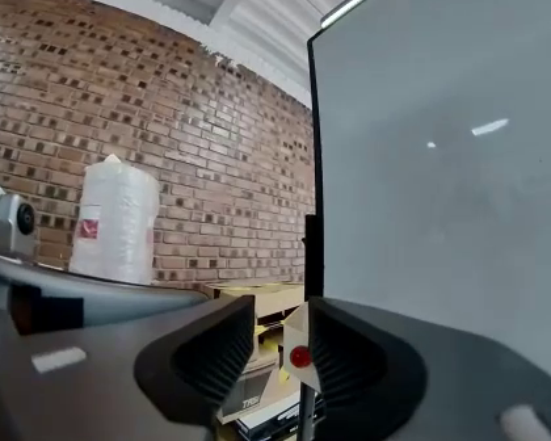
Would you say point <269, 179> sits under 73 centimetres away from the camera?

Nope.

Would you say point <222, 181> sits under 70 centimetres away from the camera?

Nope.

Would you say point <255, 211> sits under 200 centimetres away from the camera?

Yep.

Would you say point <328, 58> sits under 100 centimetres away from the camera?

Yep.

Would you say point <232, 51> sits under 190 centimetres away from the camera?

Yep.

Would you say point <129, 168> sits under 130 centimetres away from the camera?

Yep.

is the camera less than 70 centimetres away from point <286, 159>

Nope.

